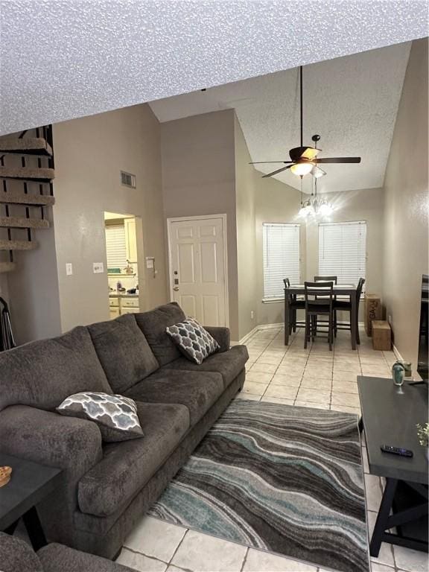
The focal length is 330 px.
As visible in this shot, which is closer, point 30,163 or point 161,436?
point 161,436

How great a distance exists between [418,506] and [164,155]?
5457 millimetres

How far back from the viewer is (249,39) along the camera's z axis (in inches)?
43.5

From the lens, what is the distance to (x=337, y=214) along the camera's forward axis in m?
6.75

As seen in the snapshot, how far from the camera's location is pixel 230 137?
5078 mm

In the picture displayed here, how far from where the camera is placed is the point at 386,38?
3.71ft

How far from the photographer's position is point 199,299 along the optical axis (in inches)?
219

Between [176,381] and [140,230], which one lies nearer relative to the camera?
[176,381]

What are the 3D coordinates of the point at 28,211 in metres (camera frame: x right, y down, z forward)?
(-2.01, -0.81, 3.61)

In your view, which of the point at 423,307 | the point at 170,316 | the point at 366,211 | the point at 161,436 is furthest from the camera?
the point at 366,211

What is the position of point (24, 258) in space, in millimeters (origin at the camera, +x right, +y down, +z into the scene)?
(-2132, -314, 3746)

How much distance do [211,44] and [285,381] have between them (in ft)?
11.2

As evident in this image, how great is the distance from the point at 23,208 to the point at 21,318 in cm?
125

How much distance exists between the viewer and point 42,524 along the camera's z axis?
5.16ft

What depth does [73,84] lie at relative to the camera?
1.41 metres

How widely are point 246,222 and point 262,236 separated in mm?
823

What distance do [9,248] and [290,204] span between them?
5.15 meters

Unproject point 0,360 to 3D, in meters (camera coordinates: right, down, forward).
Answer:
(-1.16, 0.40, 1.81)

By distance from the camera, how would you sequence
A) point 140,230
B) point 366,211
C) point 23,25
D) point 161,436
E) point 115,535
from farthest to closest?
point 366,211, point 140,230, point 161,436, point 115,535, point 23,25

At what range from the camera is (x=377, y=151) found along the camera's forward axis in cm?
536

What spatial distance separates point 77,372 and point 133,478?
797 millimetres

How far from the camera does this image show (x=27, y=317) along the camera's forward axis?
3.82 meters

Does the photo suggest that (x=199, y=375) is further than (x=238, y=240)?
No
